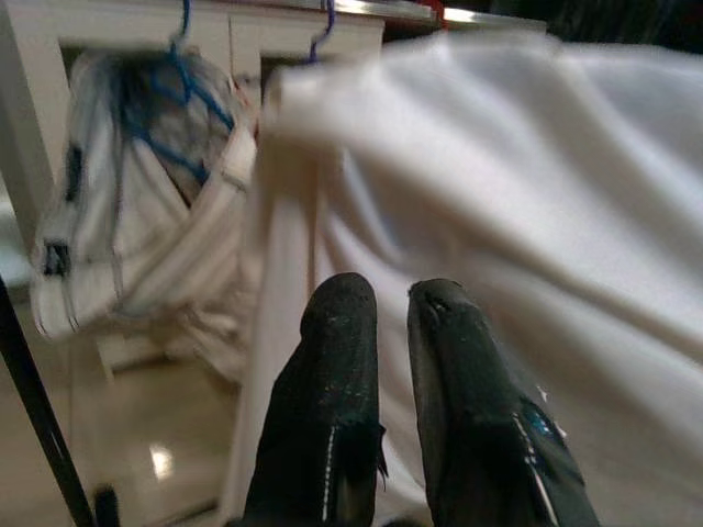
| distance from camera to the surface at (615, 83) | 5.3 inches. |
| camera depth of the surface at (138, 211) | 20.4 inches. |
| distance between the surface at (138, 211) and the surface at (465, 83) | 18.2 inches. |
| distance camera to the surface at (465, 83) | 6.4 inches. |
| viewer distance to the surface at (170, 307) | 15.9 inches. |
